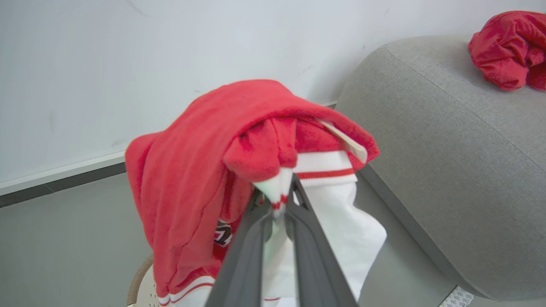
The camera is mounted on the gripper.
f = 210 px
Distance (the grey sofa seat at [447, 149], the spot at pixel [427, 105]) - 8.9 centimeters
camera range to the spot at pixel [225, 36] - 40.8 centimeters
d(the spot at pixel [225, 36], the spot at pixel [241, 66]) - 7.6 centimeters
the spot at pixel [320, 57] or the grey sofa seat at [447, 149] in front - the grey sofa seat at [447, 149]
